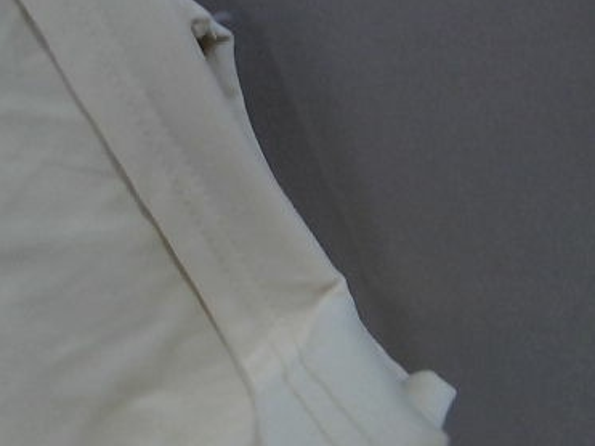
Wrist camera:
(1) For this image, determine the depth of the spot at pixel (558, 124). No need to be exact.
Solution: approximately 245 mm
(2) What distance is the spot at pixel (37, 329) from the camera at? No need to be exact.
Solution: approximately 239 mm
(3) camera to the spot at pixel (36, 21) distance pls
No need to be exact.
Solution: approximately 234 mm
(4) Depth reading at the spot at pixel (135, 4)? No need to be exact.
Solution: approximately 230 mm
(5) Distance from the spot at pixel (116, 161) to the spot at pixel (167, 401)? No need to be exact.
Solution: approximately 79 mm
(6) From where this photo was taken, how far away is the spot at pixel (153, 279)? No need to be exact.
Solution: approximately 237 mm
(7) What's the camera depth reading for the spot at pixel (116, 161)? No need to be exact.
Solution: approximately 238 mm
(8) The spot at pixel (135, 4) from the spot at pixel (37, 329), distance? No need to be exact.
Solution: approximately 110 mm
